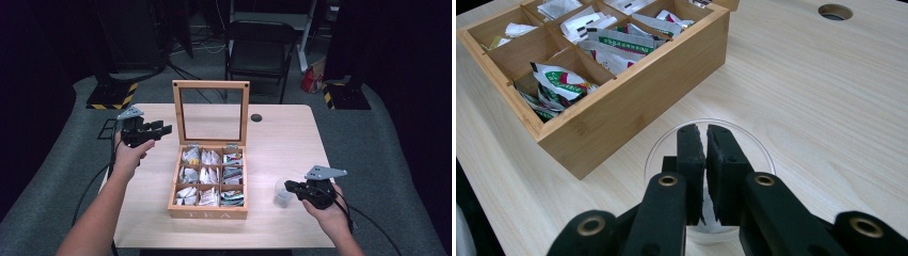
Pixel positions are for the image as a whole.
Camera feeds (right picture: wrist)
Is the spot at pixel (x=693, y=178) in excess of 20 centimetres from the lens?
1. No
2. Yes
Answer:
1. No
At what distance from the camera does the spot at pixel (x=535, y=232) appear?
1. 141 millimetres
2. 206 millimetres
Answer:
2. 206 millimetres
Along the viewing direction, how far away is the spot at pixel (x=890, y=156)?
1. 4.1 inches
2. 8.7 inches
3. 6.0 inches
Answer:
2. 8.7 inches
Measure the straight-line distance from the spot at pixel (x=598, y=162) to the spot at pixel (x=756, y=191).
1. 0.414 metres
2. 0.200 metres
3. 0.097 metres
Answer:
2. 0.200 metres
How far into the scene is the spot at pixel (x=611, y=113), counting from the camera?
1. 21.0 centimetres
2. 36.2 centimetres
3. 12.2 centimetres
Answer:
1. 21.0 centimetres
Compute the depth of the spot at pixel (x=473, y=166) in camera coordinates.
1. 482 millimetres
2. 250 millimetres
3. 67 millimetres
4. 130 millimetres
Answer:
2. 250 millimetres
